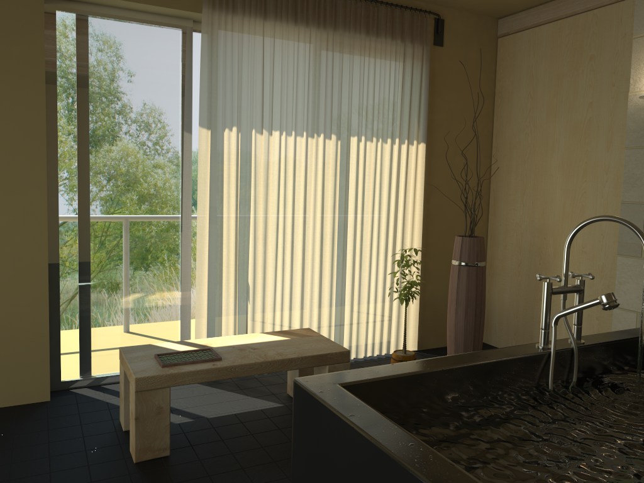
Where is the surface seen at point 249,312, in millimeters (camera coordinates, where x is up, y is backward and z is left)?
(-527, -3709, 479)

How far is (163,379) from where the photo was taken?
2559 millimetres

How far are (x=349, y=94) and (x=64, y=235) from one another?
6.79 feet

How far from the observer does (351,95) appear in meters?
3.90

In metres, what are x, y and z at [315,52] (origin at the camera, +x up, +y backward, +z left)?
(1.21, -3.75, 0.04)

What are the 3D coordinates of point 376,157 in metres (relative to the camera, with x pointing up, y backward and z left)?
(0.55, -4.04, -0.39)

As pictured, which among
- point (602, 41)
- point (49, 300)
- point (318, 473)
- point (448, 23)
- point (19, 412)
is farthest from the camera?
point (448, 23)

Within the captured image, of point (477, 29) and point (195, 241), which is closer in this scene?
point (195, 241)

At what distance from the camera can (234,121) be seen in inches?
140

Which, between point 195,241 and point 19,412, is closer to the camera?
point 19,412

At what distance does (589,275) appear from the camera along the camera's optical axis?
76.1 inches

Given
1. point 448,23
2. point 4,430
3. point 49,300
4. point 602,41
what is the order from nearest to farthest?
point 4,430 → point 49,300 → point 602,41 → point 448,23

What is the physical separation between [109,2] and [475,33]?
2721mm

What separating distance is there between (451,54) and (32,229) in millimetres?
3184

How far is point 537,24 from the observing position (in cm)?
415

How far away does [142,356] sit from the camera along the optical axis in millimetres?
2799

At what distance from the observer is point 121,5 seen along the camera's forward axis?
130 inches

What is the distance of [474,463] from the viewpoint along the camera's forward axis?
1323 mm

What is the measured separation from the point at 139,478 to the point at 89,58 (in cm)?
237

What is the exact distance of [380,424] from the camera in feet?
4.10

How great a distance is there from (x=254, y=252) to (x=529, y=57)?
254 centimetres

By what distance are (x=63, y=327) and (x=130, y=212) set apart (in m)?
0.80

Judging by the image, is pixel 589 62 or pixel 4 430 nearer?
pixel 4 430
